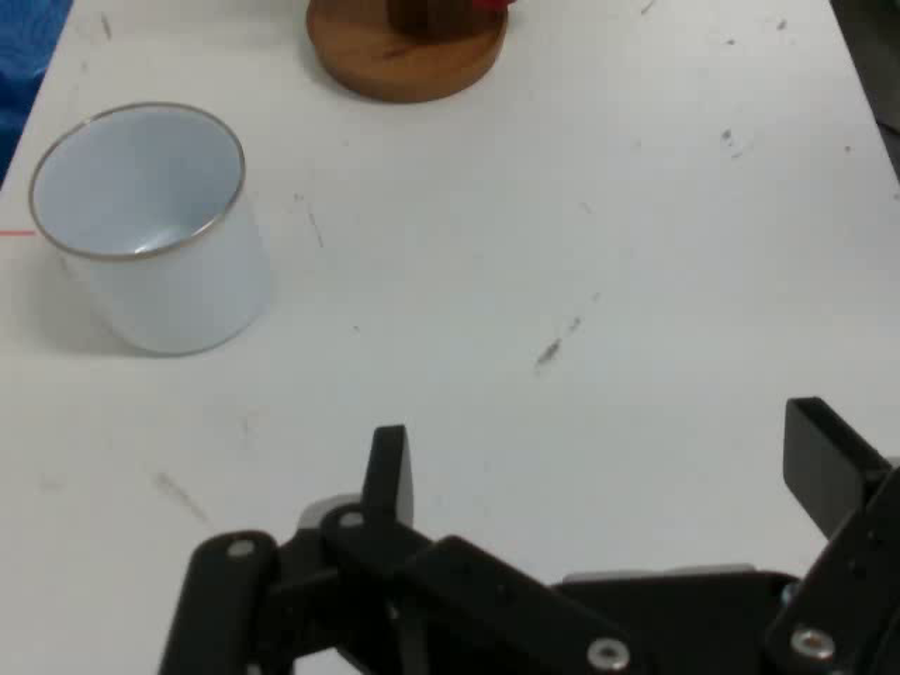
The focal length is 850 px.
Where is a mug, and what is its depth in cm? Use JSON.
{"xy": [152, 232], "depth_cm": 52.0}
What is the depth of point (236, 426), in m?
0.462
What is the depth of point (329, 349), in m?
0.490
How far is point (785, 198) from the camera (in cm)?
55.8
